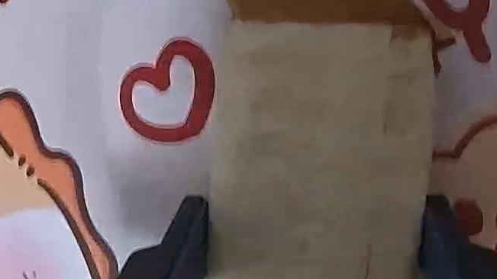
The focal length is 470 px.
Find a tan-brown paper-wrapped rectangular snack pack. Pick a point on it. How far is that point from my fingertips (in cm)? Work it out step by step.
Where the fingertips would meet: at (305, 211), depth: about 13.1 cm
Tan-brown paper-wrapped rectangular snack pack: at (324, 73), depth: about 11.7 cm
Forward = object depth - fingertip depth = 11.7 - 13.1 = -1.4 cm
Right of the fingertips: about 0.5 cm
Down from the fingertips: about -3.9 cm
Straight-line distance = sqrt(forward^2 + right^2 + down^2) = sqrt((-1.4)^2 + 0.5^2 + (-3.9)^2) = 4.2 cm
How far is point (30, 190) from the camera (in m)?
0.126
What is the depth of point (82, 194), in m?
0.126
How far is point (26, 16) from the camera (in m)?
0.135
